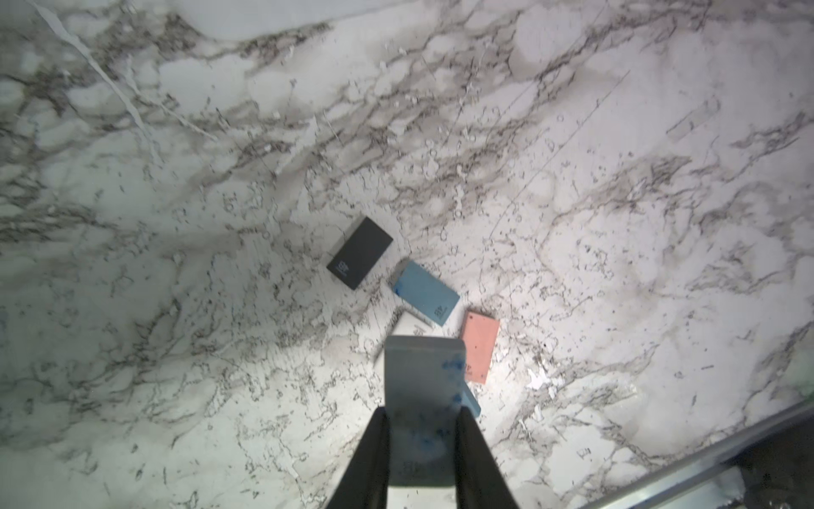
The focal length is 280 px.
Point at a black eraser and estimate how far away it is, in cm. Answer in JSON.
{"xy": [363, 250], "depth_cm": 19.8}
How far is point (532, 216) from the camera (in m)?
0.22
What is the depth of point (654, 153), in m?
0.23
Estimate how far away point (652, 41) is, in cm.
23.4
